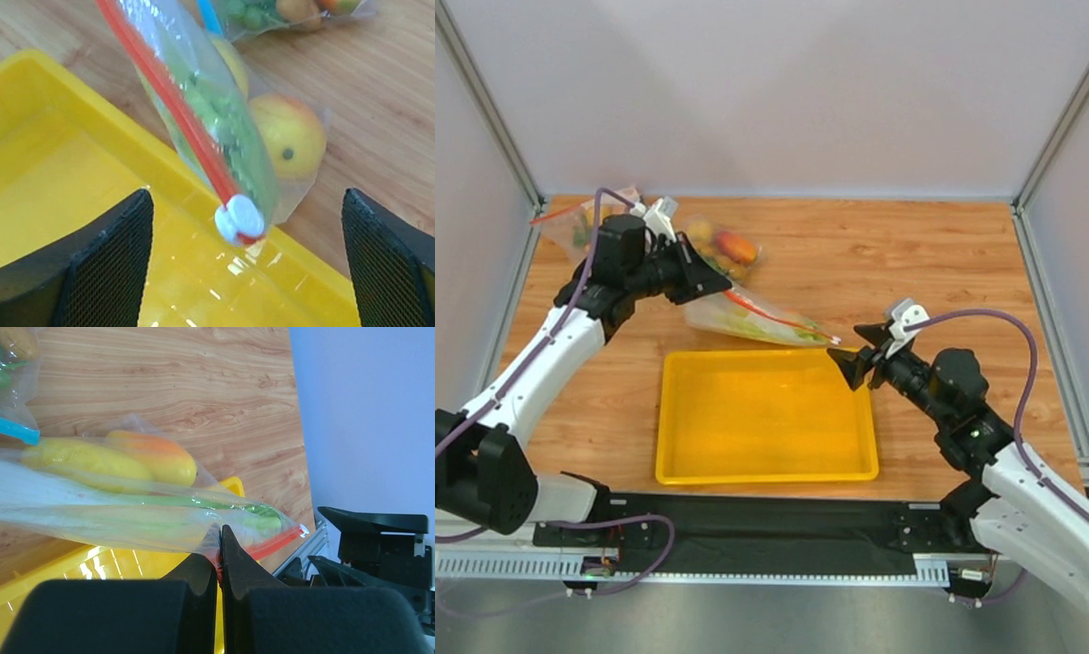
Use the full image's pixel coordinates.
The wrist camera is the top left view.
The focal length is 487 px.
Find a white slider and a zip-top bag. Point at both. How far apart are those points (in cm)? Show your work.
White slider: at (240, 217), depth ≈ 17.4 cm
Zip-top bag: at (170, 58), depth ≈ 20.7 cm
Difference across the image ≈ 7.0 cm
Depth difference = 20.7 − 17.4 = 3.3 cm
Distance = √(difference across the image² + depth difference²) = √(7.0² + 3.3²) = 7.7 cm
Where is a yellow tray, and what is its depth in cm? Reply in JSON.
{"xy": [6, 193], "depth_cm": 39.5}
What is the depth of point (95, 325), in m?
0.098
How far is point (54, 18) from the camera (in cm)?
52.9
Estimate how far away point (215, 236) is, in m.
0.363
